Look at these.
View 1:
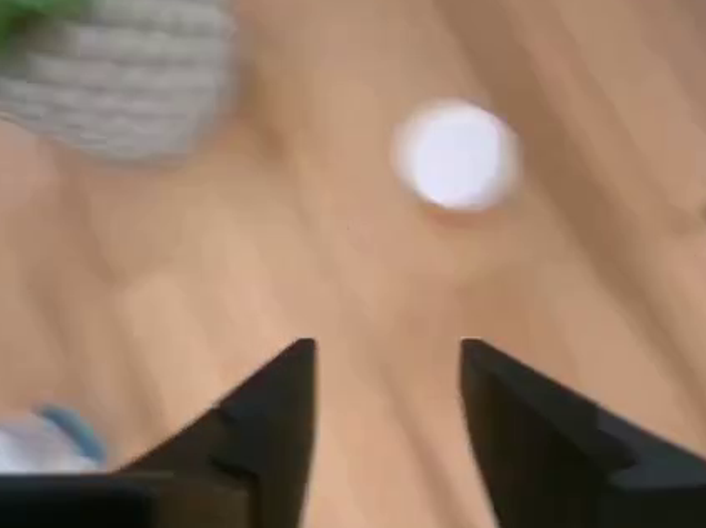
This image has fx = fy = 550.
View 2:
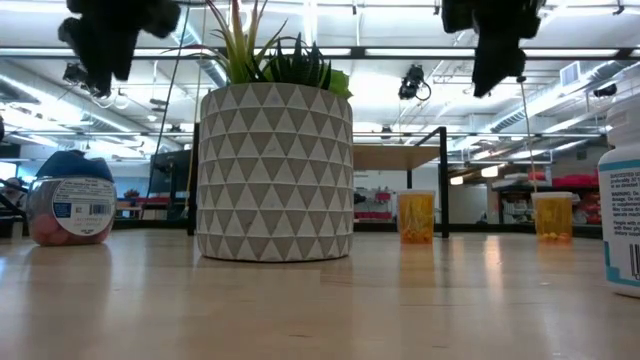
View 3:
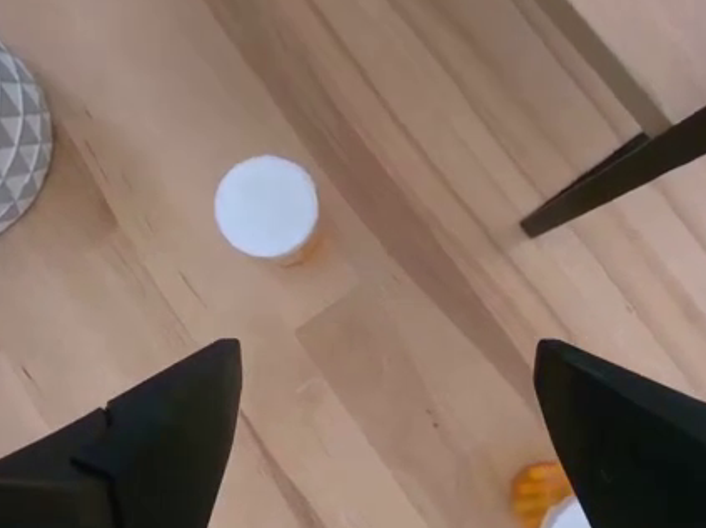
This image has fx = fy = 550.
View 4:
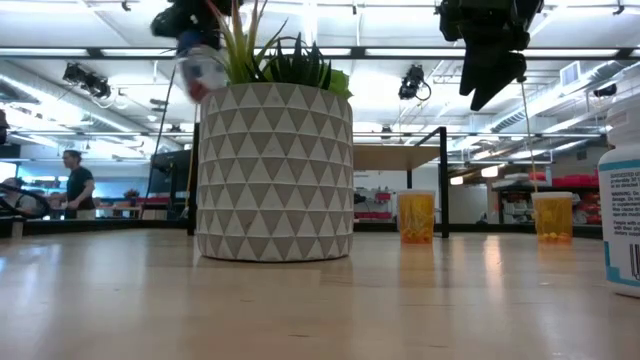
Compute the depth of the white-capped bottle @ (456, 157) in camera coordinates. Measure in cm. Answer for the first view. 23 cm
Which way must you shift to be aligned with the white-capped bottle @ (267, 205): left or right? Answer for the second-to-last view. Left
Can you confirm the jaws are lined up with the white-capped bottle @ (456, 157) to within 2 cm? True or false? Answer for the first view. False
